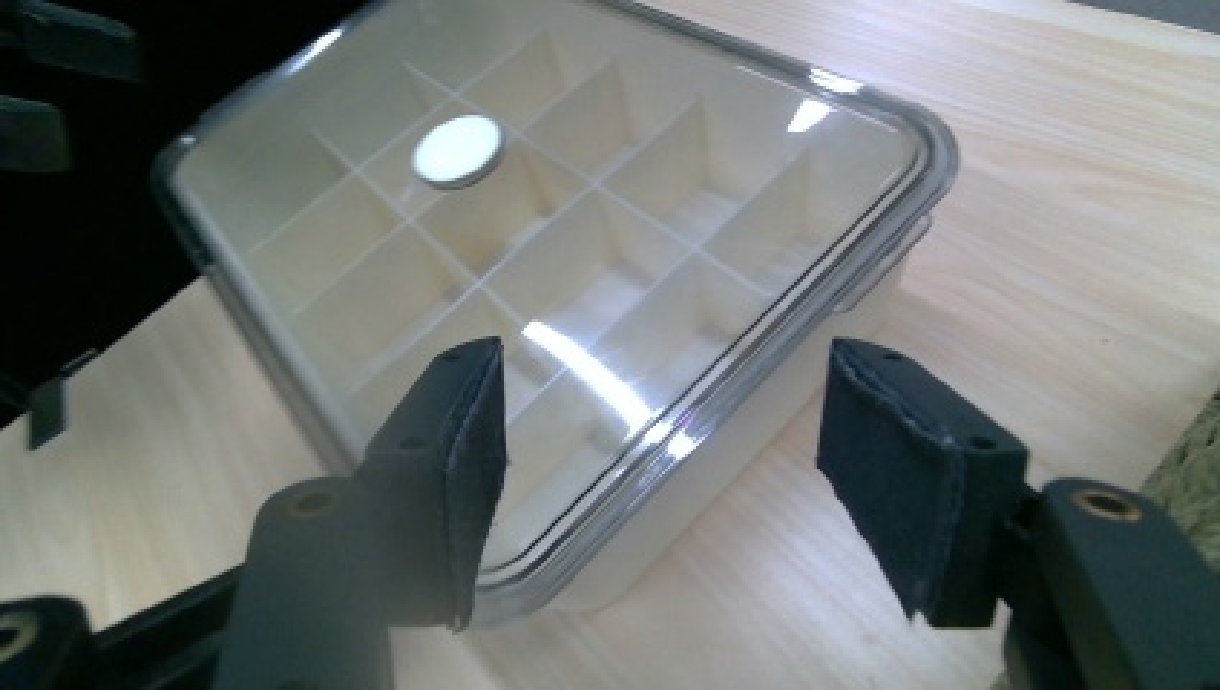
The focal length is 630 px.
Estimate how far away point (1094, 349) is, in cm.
22.3
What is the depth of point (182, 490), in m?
0.294
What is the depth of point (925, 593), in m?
0.074
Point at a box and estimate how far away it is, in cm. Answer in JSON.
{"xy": [576, 245], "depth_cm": 27.0}
